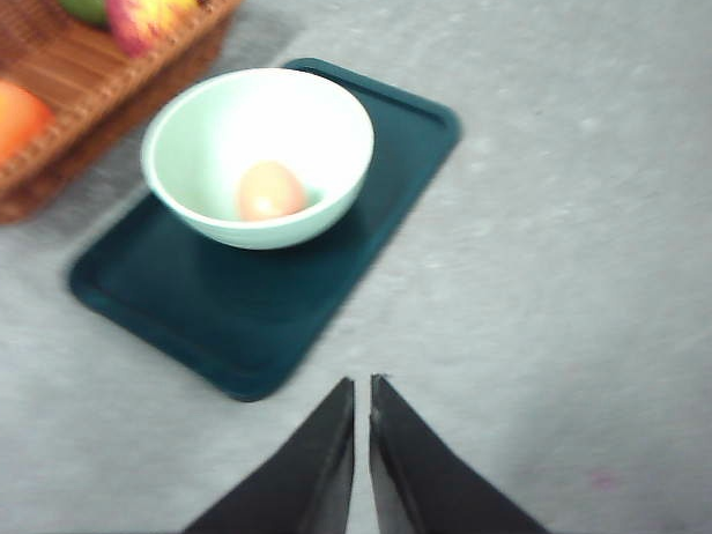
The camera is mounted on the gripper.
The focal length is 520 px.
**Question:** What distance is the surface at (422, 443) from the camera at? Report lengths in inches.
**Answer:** around 3.6 in

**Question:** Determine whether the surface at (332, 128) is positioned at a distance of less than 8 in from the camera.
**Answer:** no

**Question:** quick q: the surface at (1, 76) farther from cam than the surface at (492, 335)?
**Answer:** yes

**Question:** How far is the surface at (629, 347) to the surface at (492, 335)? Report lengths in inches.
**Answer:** around 3.2 in

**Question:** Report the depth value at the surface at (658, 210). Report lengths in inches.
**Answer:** around 14.4 in

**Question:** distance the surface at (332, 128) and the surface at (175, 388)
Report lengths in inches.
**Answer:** around 7.4 in

